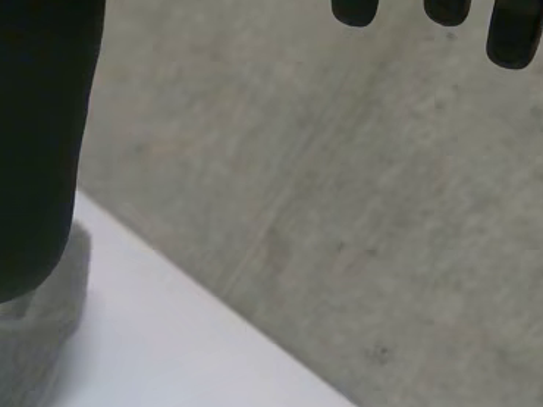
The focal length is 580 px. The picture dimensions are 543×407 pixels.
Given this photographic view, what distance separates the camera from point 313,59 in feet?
2.323

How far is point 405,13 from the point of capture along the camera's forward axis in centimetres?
66.1

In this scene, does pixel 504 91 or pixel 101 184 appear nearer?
pixel 504 91

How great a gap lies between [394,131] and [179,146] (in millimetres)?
288

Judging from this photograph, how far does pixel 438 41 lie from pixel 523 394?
1.348 ft

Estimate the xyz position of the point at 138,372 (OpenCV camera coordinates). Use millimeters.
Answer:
(-121, 156, 543)

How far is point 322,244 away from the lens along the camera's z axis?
2.329 ft

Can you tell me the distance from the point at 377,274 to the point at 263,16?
1.143 feet

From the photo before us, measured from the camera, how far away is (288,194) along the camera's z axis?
72.6cm

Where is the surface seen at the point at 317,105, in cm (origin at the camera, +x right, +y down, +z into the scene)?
(5.8, -11.9, 70.8)

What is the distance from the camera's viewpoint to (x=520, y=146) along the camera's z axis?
612 mm

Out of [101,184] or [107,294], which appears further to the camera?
[101,184]

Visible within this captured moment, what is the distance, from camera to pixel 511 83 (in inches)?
24.20

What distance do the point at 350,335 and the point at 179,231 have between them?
0.874 ft

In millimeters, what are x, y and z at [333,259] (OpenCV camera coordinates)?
(77, 68, 704)

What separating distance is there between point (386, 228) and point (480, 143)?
0.145m

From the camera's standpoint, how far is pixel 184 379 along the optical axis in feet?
1.863

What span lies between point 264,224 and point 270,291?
3.40 inches

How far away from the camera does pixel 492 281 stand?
628 millimetres

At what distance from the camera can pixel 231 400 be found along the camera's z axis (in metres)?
0.576

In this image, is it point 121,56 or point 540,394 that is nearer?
point 540,394
